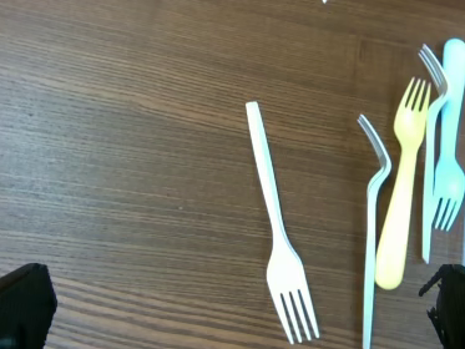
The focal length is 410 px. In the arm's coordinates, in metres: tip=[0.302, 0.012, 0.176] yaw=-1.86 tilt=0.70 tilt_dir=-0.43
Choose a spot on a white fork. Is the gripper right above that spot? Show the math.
White fork: at (287, 281)
Spot straight below the gripper: (211, 253)
Error right in the picture ≈ 0.052 m
Error up in the picture ≈ -0.018 m
Picture right, in the arm's axes = (cos(yaw), sin(yaw)) = (cos(-1.86), sin(-1.86)) = (-0.285, -0.958)
Picture up, in the arm's axes = (-sin(yaw), cos(yaw)) = (0.958, -0.285)
Move = error right * picture right + error up * picture up = 0.052 * (-0.285, -0.958) + (-0.018) * (0.958, -0.285) = (-0.032, -0.045) m
Goal = tip + move = (0.302, 0.012) + (-0.032, -0.045) = (0.270, -0.033) m
Length of the move = sqrt((-0.032)^2 + (-0.045)^2) = 0.055 m
Lined up (within 0.02 m)? 0.055 >= 0.02, so no
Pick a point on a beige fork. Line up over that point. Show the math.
Beige fork: at (412, 112)
Spot straight below the gripper: (211, 253)
Error right in the picture ≈ 0.153 m
Error up in the picture ≈ 0.107 m
Picture right, in the arm's axes = (cos(yaw), sin(yaw)) = (cos(-1.86), sin(-1.86)) = (-0.285, -0.958)
Picture up, in the arm's axes = (-sin(yaw), cos(yaw)) = (0.958, -0.285)
Move = error right * picture right + error up * picture up = 0.153 * (-0.285, -0.958) + 0.107 * (0.958, -0.285) = (0.059, -0.177) m
Goal = tip + move = (0.302, 0.012) + (0.059, -0.177) = (0.361, -0.165) m
Length of the move = sqrt(0.059^2 + (-0.177)^2) = 0.187 m
Lined up to begin with (within 0.02 m)? 0.187 >= 0.02, so no
